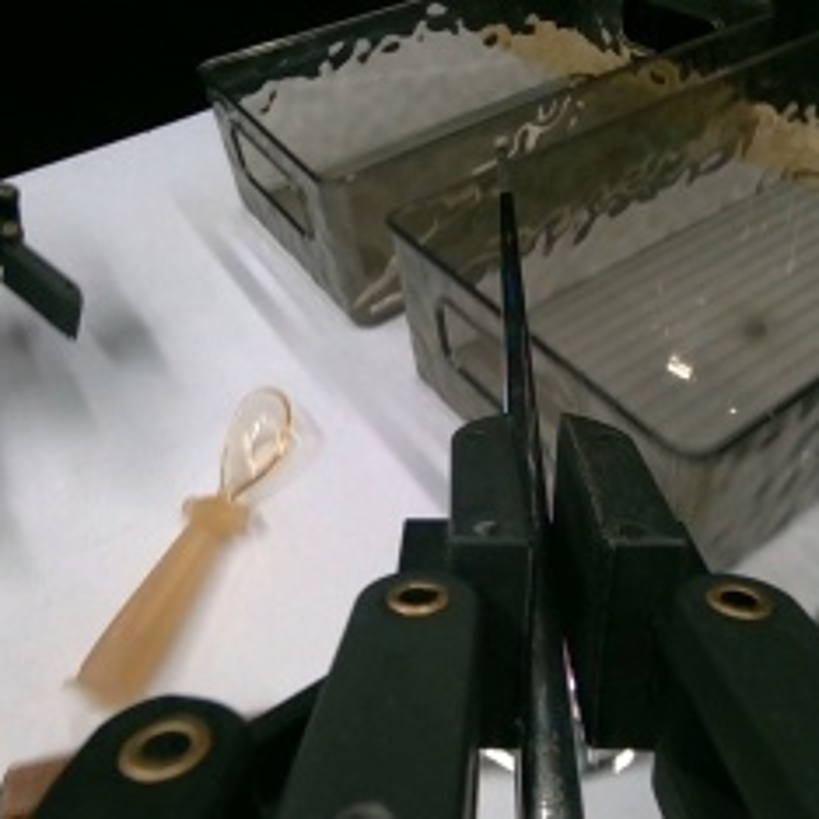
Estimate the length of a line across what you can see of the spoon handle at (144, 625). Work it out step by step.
Actual size: about 7.8 cm
Edges: (98, 702), (223, 496)
Size in pixels = sqrt((223 - 98)^2 + (702 - 496)^2) = 241 px
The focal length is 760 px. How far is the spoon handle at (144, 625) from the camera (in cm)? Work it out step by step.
Distance from the camera = focal length * actual size / size in pixels = 760 * 7.8 / 241 = 24.6 cm
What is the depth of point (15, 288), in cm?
31.9
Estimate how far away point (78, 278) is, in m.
0.405
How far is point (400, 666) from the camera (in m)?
0.061
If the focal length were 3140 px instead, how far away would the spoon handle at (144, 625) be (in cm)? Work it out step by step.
Distance from the camera = focal length * actual size / size in pixels = 3140 * 7.8 / 241 = 101.6 cm
